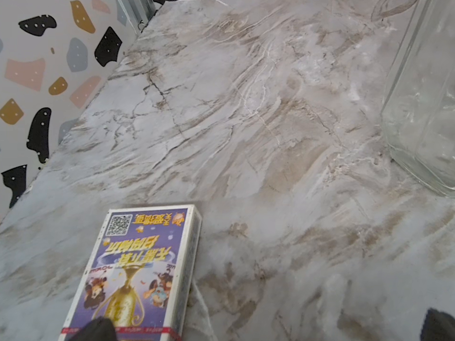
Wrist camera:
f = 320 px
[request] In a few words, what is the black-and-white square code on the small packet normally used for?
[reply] Scanning with a phone or reader
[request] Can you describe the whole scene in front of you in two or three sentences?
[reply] You are looking over a pale, marble-patterned surface with brown and grey veining. A small, colourful printed box lies on it towards the lower left, and part of a clear, see-through container shows at the right edge. At the upper left is a white surface with a terrazzo-style pattern of black, mustard, pink and grey-blue shapes.
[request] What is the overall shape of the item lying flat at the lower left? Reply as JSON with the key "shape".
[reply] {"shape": "rectangular box"}
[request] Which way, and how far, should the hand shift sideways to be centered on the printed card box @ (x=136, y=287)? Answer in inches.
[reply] left: 2.9in
